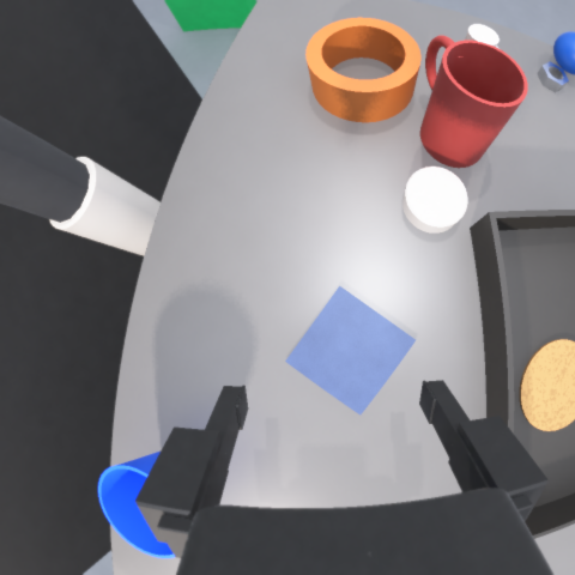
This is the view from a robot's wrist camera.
> Looking down the gripper's axis, how far ahead of the tips is the ball?
I'd say 14.2 centimetres.
> Sideways adjustment for the cylinder at [434, 199]?
That's 8.7 centimetres right.
> How do I reposition the tool tip sideways and up or down so it's aimed at the ball?
The move is 28.4 centimetres right and 29.2 centimetres up.
> Project the fingertip-to-coaster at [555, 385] vector onto the approach axis: how long is it?
6.3 centimetres or so.
> Identify whether the end effector should move up or down in the wrist image to point at the cylinder at [434, 199].
Up, toward the cylinder at [434, 199].
